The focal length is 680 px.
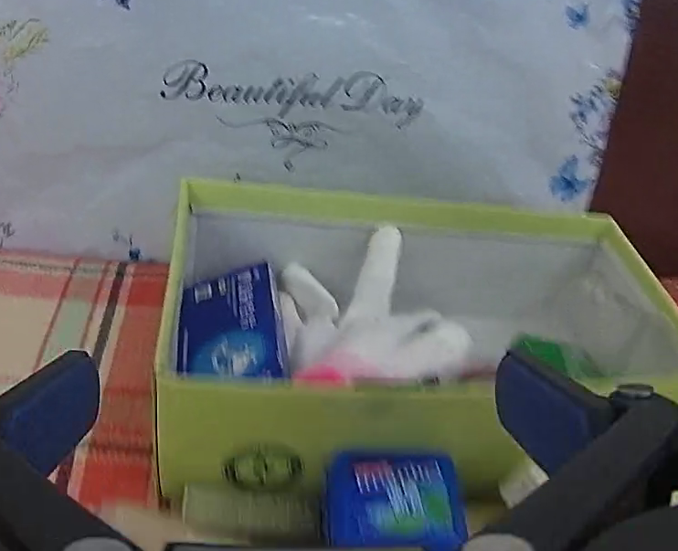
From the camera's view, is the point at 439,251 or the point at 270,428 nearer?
the point at 270,428

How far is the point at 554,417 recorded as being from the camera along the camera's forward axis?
115 mm

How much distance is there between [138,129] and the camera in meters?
0.418

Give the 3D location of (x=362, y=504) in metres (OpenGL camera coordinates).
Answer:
(0.010, -0.090, -0.257)

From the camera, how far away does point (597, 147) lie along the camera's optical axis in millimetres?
481

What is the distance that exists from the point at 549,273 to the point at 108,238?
30.5cm

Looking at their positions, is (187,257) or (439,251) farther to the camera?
(439,251)

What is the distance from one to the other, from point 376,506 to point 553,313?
0.837 ft

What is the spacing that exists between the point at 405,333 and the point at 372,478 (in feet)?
0.352

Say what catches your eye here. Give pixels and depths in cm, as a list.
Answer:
- white glove [380,314]: 38.4 cm
- blue medicine box [236,323]: 35.6 cm

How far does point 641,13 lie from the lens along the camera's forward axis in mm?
429

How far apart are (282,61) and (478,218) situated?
0.156 metres

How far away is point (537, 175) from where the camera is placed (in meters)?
0.484

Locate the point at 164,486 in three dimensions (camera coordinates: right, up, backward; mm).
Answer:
(-77, -97, -291)

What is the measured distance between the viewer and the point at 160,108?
0.412 meters

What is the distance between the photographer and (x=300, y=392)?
10.30 inches

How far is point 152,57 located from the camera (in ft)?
1.287

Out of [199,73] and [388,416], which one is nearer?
[388,416]
